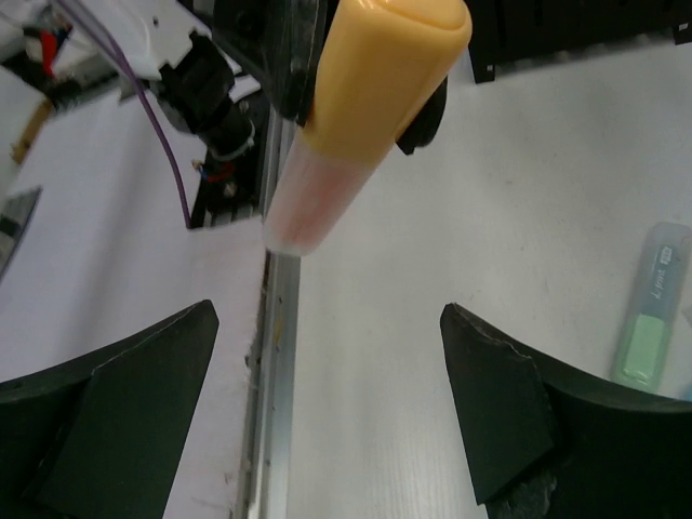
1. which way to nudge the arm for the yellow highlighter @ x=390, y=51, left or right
Going by the photo, right.
